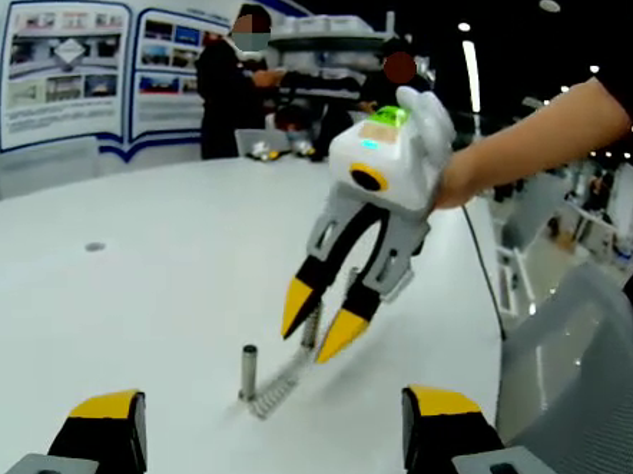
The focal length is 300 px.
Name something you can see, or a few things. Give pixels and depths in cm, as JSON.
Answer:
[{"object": "pin", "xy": [247, 371], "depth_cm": 20.9}, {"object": "spring", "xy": [277, 394], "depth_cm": 23.6}]

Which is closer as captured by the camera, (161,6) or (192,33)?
(161,6)

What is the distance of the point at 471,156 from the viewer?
24.6cm

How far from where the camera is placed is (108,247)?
41.7cm

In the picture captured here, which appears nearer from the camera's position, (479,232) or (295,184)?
(479,232)

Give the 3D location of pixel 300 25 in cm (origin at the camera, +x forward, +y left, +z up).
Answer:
(239.7, 7.1, 202.8)

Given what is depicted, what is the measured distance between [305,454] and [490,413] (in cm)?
19.7

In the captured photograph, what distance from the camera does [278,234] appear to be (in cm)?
57.2

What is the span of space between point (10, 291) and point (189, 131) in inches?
94.80

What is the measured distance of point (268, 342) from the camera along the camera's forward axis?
298 millimetres

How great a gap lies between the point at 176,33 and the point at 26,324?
2.524 m

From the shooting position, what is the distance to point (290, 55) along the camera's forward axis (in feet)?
9.741

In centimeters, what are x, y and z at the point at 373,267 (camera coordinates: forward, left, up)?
(21.8, -4.2, -2.1)

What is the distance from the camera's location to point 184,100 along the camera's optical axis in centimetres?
217.9

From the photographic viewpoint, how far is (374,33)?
1.995 metres

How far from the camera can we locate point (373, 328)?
34.8 centimetres

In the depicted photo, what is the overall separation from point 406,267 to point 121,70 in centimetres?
234.6

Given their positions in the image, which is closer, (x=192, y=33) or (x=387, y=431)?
(x=387, y=431)
